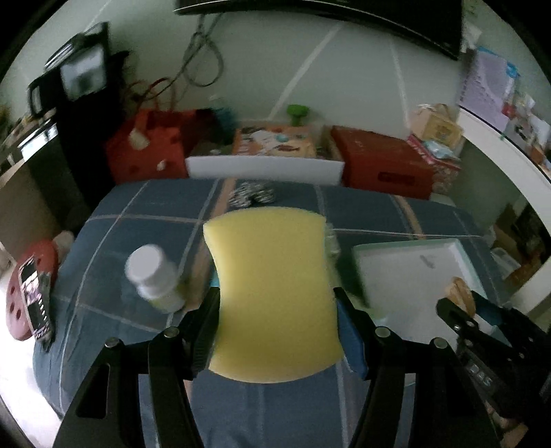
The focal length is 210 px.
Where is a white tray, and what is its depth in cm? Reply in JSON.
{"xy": [404, 277], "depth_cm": 31.9}
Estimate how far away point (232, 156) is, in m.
0.49
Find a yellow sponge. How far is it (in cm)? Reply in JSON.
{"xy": [276, 333], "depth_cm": 9.0}
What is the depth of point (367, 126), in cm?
69.6
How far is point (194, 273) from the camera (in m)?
0.32
